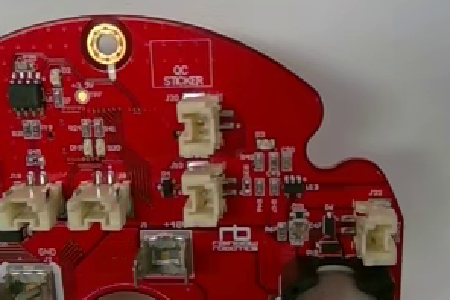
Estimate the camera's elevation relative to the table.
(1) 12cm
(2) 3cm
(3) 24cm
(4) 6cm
1

